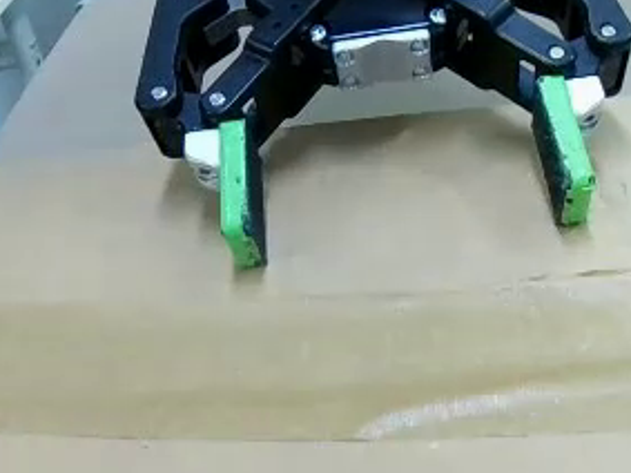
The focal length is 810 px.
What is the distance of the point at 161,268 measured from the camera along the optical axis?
0.868ft

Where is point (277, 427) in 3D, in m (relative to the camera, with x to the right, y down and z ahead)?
(-0.010, 0.050, 0.206)

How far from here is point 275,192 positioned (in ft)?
0.941

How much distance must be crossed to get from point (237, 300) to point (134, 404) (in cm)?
4.7

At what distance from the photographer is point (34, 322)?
0.253 meters

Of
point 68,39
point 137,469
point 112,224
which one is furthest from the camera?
point 68,39

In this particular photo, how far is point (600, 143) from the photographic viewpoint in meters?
0.280

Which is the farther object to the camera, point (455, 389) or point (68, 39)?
point (68, 39)

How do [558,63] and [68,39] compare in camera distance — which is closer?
[558,63]

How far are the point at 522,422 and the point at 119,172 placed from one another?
0.190m

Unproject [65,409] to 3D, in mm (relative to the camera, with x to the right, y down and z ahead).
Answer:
(-72, 50, 222)

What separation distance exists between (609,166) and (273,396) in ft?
0.472

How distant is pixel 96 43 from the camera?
2.100ft

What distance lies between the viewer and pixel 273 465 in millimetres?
194

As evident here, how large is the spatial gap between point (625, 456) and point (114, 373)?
0.471 ft

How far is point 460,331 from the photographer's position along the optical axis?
0.224 m

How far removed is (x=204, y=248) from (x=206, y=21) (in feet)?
0.271

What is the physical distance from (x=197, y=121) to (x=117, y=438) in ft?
0.351

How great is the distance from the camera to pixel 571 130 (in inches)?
9.46

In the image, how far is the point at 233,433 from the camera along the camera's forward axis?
0.206m

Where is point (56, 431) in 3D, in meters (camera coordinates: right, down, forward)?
(-0.073, 0.055, 0.216)

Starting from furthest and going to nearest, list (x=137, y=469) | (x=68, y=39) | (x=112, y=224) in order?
(x=68, y=39), (x=112, y=224), (x=137, y=469)

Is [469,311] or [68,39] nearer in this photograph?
[469,311]
